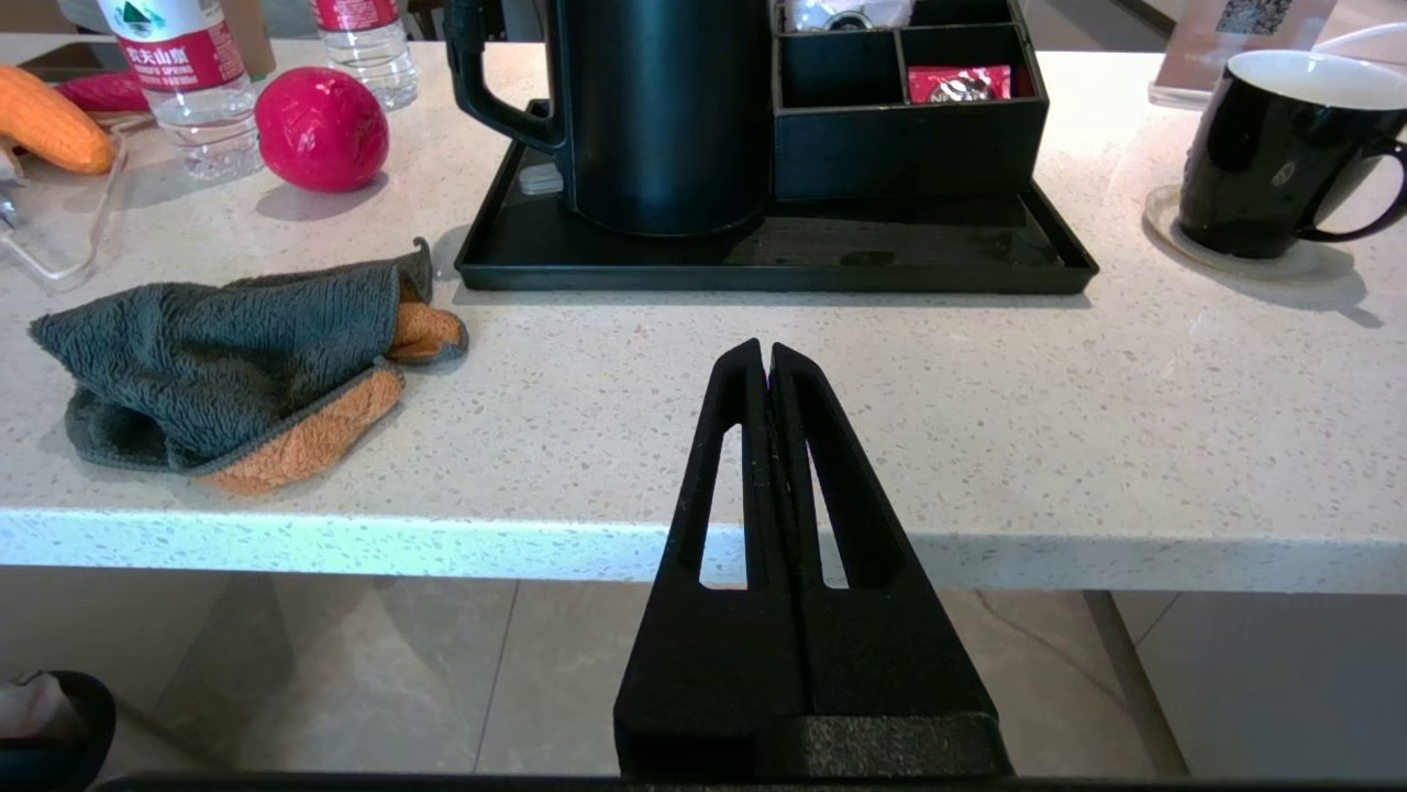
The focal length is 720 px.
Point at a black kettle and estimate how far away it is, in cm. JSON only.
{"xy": [656, 128], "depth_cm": 39.7}
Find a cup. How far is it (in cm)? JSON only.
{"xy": [1306, 111], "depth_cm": 37.0}
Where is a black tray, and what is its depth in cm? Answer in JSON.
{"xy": [989, 243], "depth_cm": 44.3}
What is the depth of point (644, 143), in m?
0.403
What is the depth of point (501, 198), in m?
0.472
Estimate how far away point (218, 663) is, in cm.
116.1
